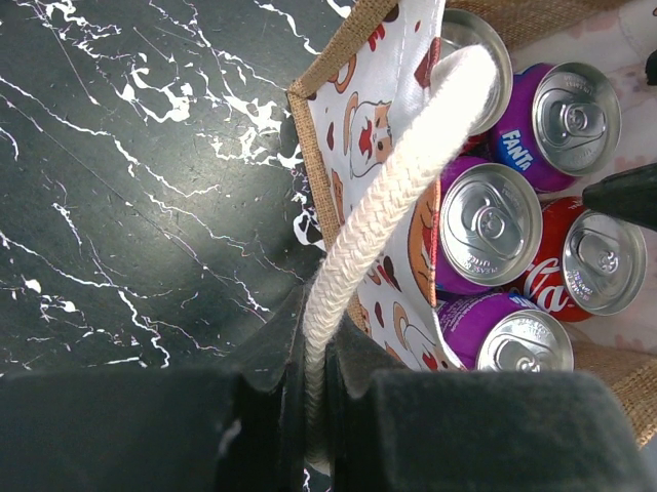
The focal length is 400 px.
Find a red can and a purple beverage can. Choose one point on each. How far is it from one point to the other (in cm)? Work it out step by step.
Red can: at (587, 269), depth ≈ 18.9 cm
Purple beverage can: at (491, 219), depth ≈ 17.4 cm
Offset in the image plane ≈ 5.7 cm
Depth offset = 18.9 − 17.4 = 1.5 cm
Distance = √(offset in the image plane² + depth offset²) = √(5.7² + 1.5²) = 5.9 cm
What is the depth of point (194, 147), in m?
0.248
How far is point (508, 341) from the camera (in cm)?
17.8
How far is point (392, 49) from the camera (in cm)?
14.4
